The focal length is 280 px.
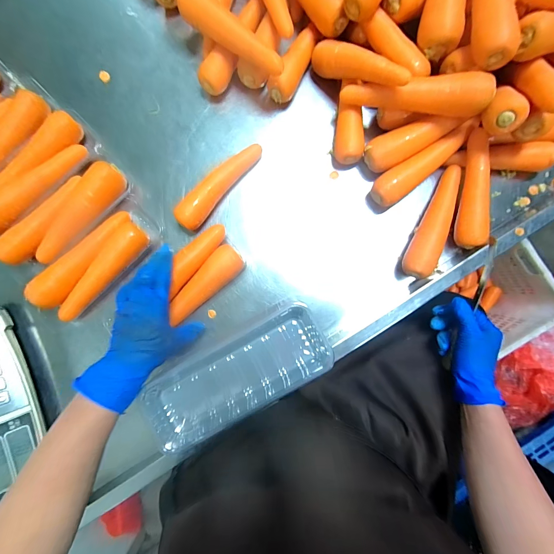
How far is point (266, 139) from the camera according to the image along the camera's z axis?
0.466 metres

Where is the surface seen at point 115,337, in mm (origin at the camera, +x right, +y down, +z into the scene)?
(-206, 77, 354)

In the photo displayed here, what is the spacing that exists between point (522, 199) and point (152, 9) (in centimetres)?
69.5

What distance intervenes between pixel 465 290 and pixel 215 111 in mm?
1147

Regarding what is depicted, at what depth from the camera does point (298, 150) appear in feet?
1.524

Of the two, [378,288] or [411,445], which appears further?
[378,288]

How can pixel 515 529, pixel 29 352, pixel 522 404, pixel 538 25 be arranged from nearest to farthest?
pixel 515 529
pixel 538 25
pixel 29 352
pixel 522 404

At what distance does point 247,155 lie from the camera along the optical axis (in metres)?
0.444

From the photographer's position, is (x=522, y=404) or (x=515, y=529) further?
(x=522, y=404)

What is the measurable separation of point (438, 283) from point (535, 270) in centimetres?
83.3

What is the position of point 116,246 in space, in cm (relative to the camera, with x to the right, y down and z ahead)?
(-23.7, -4.5, 41.1)

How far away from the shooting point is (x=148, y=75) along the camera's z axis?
1.515ft

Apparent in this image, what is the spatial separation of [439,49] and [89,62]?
1.791ft

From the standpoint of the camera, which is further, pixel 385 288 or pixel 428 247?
pixel 385 288

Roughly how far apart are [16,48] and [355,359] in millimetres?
770

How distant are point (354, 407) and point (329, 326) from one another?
13.0 cm

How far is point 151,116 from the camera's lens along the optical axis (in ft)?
1.531

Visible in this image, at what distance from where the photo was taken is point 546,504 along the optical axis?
29.5 centimetres

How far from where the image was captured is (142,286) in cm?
37.3

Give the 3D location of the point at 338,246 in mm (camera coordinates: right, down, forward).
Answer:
(110, -54, 498)

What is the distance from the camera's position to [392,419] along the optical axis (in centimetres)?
41.7

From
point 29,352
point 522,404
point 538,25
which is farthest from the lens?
point 522,404

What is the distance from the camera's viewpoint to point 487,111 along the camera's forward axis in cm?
36.6
